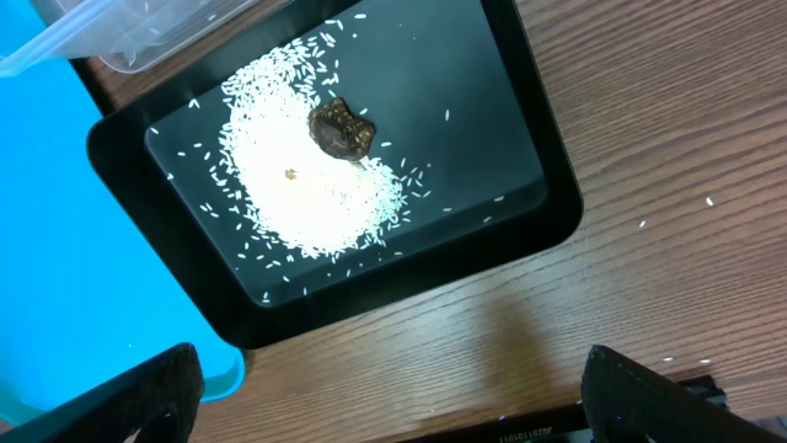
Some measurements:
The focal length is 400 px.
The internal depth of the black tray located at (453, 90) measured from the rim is 3.4 centimetres.
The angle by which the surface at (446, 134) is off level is 1°.
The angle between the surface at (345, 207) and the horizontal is 3°.
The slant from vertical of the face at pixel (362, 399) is 90°.
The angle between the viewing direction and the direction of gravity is 24°.
